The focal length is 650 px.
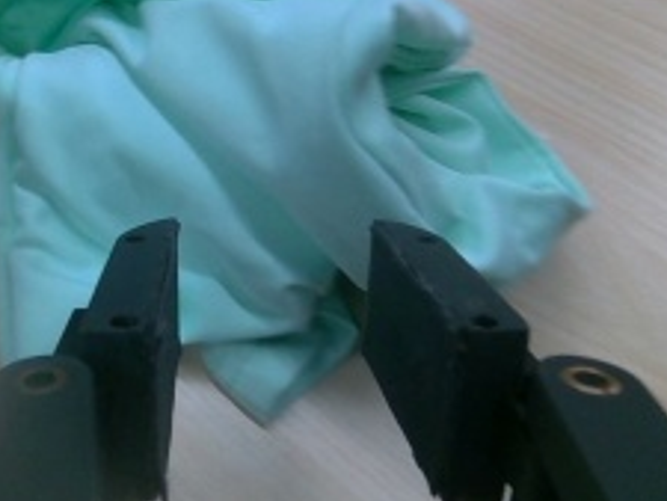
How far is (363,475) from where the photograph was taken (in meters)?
0.149

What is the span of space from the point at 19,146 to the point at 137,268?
0.079m

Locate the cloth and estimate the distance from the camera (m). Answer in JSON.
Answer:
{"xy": [244, 102], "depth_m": 0.118}

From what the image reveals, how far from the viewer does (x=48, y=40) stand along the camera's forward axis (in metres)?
0.167

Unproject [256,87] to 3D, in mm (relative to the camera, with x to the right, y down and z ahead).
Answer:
(-14, -30, 115)

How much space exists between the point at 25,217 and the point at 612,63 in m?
0.201

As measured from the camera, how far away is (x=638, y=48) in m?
0.245

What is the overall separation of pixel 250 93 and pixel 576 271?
0.375 feet

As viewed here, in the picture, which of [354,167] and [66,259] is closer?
[354,167]

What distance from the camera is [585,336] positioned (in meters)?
0.180

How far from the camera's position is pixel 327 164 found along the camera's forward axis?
10.5cm

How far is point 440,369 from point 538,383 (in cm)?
1.0

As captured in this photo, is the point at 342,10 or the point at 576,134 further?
the point at 576,134

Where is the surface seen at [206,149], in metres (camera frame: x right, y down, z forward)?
(-0.027, -0.022, 0.135)

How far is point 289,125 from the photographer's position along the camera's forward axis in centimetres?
10.9

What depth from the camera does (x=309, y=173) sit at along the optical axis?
0.359ft

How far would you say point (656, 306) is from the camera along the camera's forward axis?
0.617 feet
